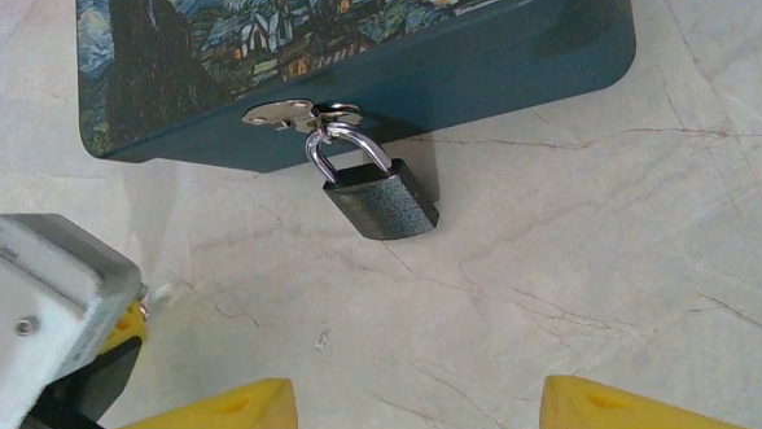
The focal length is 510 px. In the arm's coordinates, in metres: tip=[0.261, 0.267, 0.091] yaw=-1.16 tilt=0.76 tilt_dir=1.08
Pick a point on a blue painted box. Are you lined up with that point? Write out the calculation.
Blue painted box: at (389, 16)
Going straight down, the gripper lands at: (545, 344)
Error right in the image ≈ -0.006 m
Error up in the image ≈ 0.078 m
Image right, in the arm's axes = (cos(yaw), sin(yaw)) = (cos(-1.16), sin(-1.16)) = (0.399, -0.917)
Image up, in the arm's axes = (-sin(yaw), cos(yaw)) = (0.917, 0.399)
Move = error right × image right + error up × image up = -0.006 × (0.399, -0.917) + 0.078 × (0.917, 0.399) = (0.069, 0.037) m
Goal = tip + move = (0.261, 0.267) + (0.069, 0.037) = (0.330, 0.304) m
Distance to move = √(0.069² + 0.037²) = 0.078 m
Lined up (within 0.02 m)? 0.078 ≥ 0.02, so no
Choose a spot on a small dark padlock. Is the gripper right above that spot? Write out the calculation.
Small dark padlock: at (380, 200)
Going straight down, the gripper lands at: (545, 344)
Error right in the image ≈ -0.045 m
Error up in the image ≈ 0.047 m
Image right, in the arm's axes = (cos(yaw), sin(yaw)) = (cos(-1.16), sin(-1.16)) = (0.399, -0.917)
Image up, in the arm's axes = (-sin(yaw), cos(yaw)) = (0.917, 0.399)
Move = error right × image right + error up × image up = -0.045 × (0.399, -0.917) + 0.047 × (0.917, 0.399) = (0.025, 0.060) m
Goal = tip + move = (0.261, 0.267) + (0.025, 0.060) = (0.286, 0.327) m
Distance to move = √(0.025² + 0.060²) = 0.065 m
Lined up (within 0.02 m)? 0.065 ≥ 0.02, so no
